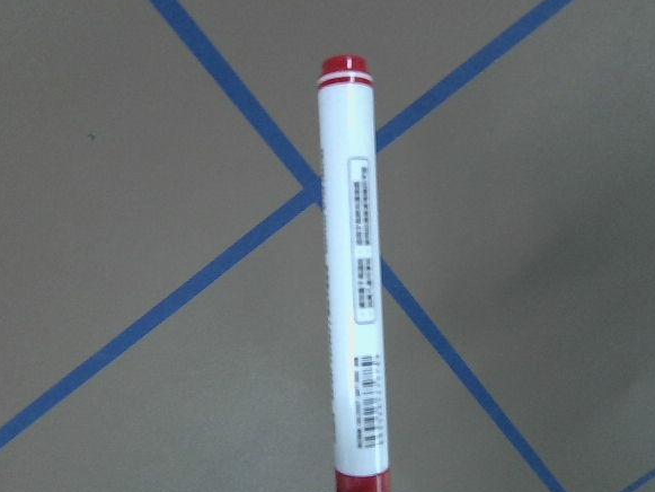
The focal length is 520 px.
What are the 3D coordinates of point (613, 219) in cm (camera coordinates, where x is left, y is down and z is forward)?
(-18.3, -1.7, 33.6)

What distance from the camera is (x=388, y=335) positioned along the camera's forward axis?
33.5 cm

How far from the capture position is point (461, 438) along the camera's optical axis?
0.385m

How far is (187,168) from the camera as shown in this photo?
10.45 inches

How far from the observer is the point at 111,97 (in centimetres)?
24.5

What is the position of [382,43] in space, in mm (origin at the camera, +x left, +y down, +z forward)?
(-28, -101, 262)

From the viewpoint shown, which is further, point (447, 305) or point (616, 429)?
point (616, 429)

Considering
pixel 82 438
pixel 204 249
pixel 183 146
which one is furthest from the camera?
pixel 82 438

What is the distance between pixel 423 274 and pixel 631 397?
22.2cm

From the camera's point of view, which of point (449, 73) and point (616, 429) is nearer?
point (449, 73)

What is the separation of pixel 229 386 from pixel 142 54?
196 mm

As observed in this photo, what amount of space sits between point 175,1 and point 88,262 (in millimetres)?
137

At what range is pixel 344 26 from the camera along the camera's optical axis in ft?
0.837

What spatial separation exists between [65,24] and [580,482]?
0.485 meters

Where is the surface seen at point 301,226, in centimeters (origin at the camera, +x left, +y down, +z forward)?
(1.4, -1.1, 29.2)

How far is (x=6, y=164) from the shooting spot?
24.6 cm

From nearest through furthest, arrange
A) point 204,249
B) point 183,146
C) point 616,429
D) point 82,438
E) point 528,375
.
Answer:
1. point 183,146
2. point 204,249
3. point 82,438
4. point 528,375
5. point 616,429

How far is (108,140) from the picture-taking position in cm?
25.2

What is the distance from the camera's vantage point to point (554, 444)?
16.14 inches

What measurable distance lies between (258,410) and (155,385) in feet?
0.221

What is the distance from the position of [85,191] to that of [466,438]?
30.7cm

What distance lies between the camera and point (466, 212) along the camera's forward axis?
0.311 metres

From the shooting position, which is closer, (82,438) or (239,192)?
(239,192)
